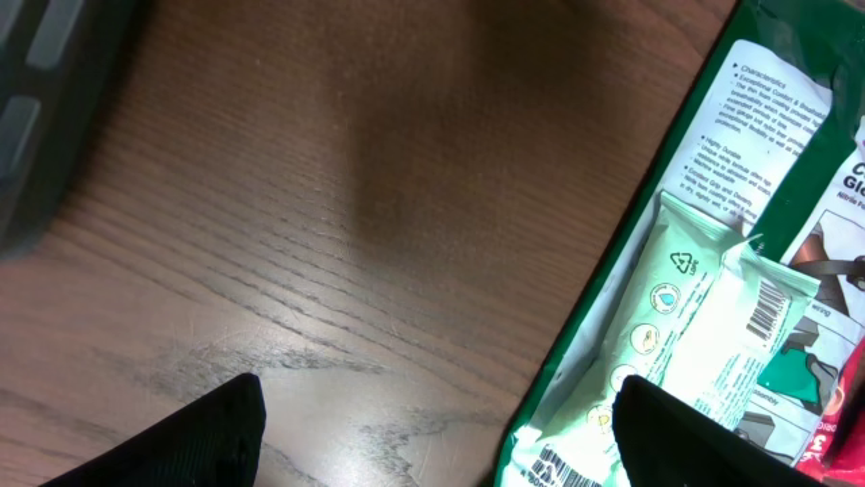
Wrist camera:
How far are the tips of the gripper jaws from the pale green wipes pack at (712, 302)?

Around 14.8 cm, I'd say.

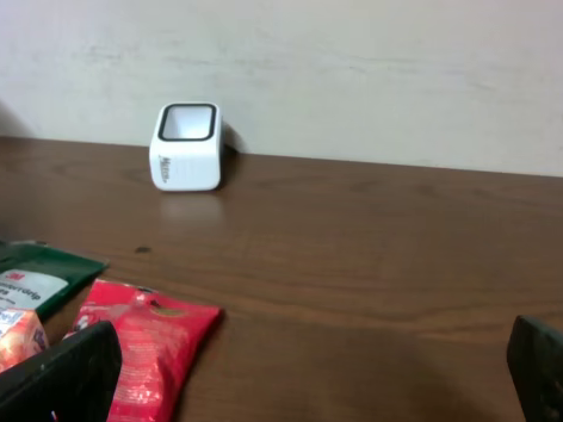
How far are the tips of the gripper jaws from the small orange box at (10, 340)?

Around 23.7 cm, I'd say.

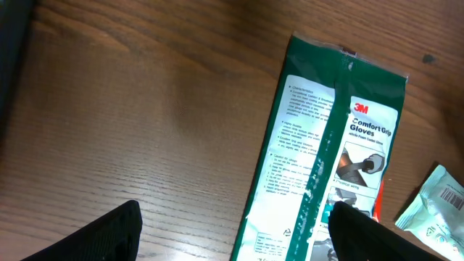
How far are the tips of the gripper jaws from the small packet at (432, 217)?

Around 29.5 cm, I'd say.

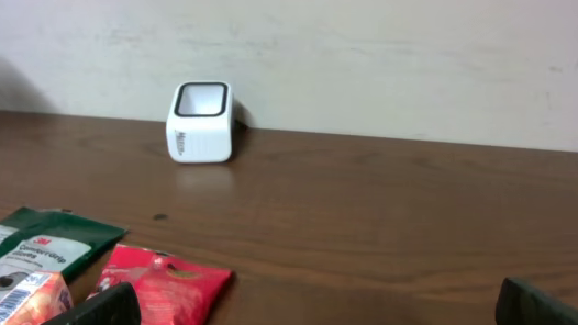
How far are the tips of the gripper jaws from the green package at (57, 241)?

Around 34.4 cm, I'd say.

